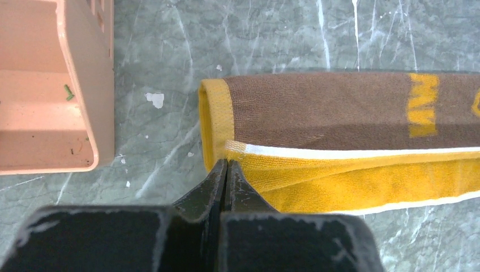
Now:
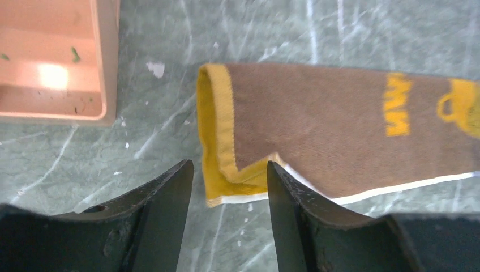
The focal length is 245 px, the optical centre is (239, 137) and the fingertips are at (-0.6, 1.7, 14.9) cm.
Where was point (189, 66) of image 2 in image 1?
[191, 93]
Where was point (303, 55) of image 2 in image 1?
[316, 70]
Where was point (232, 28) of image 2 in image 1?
[236, 46]
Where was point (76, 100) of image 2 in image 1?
[72, 140]
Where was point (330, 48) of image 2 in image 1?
[345, 59]
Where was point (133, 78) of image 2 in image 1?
[131, 111]
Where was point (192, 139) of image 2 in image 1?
[197, 171]
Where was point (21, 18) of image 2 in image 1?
[9, 58]
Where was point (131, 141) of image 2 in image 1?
[132, 179]
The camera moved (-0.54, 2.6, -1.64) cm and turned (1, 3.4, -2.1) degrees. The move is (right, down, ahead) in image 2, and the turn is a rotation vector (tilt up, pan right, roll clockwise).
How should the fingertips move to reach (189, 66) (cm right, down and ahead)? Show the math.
In image 1: (191, 93)
Lens distortion: small
Without the rotation = (191, 93) rotated by (-1, -3.4, 2.1) degrees = (177, 95)
Disparity in y = 95 − 66 = 29 px
Pixels from centre = 95 − 137 = -42 px
Depth = (focal length × move down − pixels from centre × move ahead) ÷ disparity = (245 × 2.6 − (-42) × (-1.64)) ÷ 29 = (637 − 68.88) ÷ 29 = 568.12 ÷ 29 = 19.6 cm
Right of the camera = (x − centre x) × depth ÷ focal length = (189 − 239) × 19.6 ÷ 245 = -4.0 cm
Down from the camera = (y − centre y) × depth ÷ focal length = (66 − 137) × 19.6 ÷ 245 = -5.7 cm
Offset = (right, down, depth) − fingertips = (-4.0, -5.7, 19.6) − (-0.6, 1.7, 14.9) = (-3.4, -7.4, 4.7) cm
Between the fingers? no
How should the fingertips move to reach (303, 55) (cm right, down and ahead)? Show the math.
In image 1: (316, 70)
Lens distortion: small
Without the rotation = (316, 70) rotated by (-1, -3.4, 2.1) degrees = (302, 78)
Disparity in y = 78 − 55 = 23 px
Pixels from centre = 78 − 137 = -59 px
Depth = (focal length × move down − pixels from centre × move ahead) ÷ disparity = (245 × 2.6 − (-59) × (-1.64)) ÷ 23 = (637 − 96.76) ÷ 23 = 540.24 ÷ 23 = 23.5 cm
Right of the camera = (x − centre x) × depth ÷ focal length = (303 − 239) × 23.5 ÷ 245 = 6.1 cm
Down from the camera = (y − centre y) × depth ÷ focal length = (55 − 137) × 23.5 ÷ 245 = -7.9 cm
Offset = (right, down, depth) − fingertips = (6.1, -7.9, 23.5) − (-0.6, 1.7, 14.9) = (6.7, -9.6, 8.6) cm
Between the fingers? no
